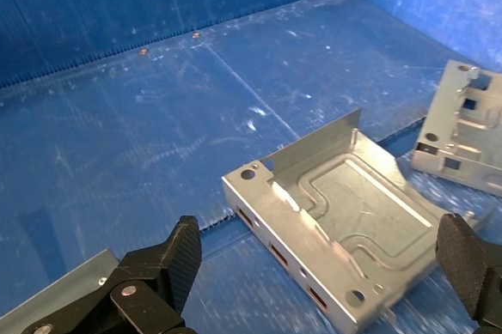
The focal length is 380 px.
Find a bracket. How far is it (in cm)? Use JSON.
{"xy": [332, 209], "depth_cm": 23.8}
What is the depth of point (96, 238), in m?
0.23
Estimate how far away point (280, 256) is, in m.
0.21
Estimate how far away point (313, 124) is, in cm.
29.7
